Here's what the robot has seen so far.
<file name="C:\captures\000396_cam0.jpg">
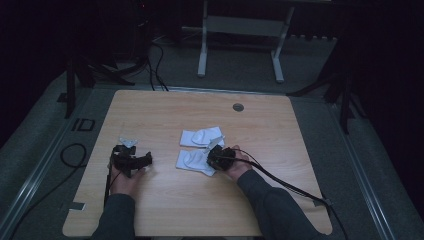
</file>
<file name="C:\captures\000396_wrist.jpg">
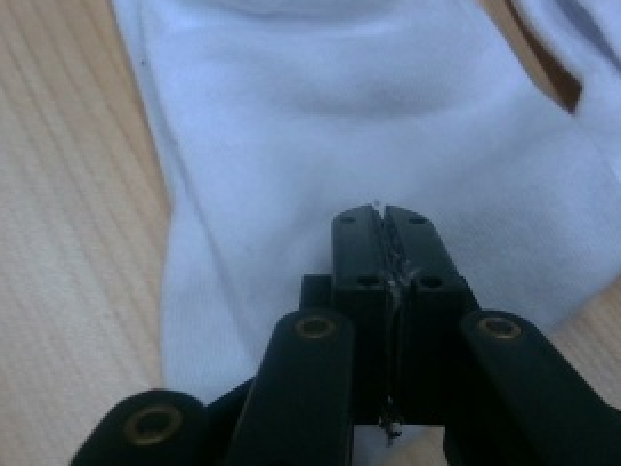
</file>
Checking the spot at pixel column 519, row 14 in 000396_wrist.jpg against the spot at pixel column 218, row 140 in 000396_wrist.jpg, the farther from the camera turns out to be the spot at pixel column 519, row 14 in 000396_wrist.jpg.
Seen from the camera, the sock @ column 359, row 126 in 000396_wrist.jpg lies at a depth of 10.6cm.
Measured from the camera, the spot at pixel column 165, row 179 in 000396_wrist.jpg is 10.6cm away.
